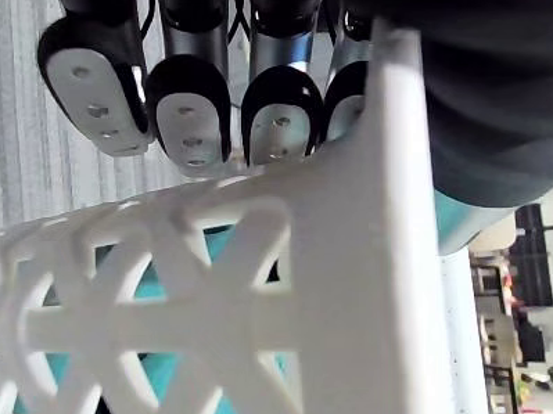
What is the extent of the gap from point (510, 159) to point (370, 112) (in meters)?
0.045

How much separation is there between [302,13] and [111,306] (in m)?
0.071

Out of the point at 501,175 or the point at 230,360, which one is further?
the point at 501,175

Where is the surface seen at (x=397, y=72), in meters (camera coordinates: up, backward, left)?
(0.020, -0.062, -0.018)

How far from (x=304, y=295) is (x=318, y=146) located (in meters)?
0.052

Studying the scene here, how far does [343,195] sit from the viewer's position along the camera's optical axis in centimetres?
6.2

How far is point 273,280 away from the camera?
2.66 inches

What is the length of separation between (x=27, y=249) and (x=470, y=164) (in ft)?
0.328

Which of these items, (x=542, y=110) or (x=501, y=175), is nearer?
(x=542, y=110)

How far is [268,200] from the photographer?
2.77 inches

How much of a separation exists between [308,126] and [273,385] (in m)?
0.060

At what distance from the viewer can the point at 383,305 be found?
5.6 centimetres

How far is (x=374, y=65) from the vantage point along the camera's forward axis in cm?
6.4

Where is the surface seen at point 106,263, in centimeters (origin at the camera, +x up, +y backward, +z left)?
(-1.1, -8.6, 3.4)

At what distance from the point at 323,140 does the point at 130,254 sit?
2.07 inches

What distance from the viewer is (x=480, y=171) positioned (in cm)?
9.8

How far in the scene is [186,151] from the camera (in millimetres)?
119

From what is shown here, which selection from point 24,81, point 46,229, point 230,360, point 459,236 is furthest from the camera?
point 24,81

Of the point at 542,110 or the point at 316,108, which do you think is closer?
the point at 542,110

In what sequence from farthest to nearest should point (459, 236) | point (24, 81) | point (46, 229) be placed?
point (24, 81), point (459, 236), point (46, 229)

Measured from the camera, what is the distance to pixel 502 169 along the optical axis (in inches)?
3.72

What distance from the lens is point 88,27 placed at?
8.9 centimetres

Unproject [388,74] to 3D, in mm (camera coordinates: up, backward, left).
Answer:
(20, -62, -17)
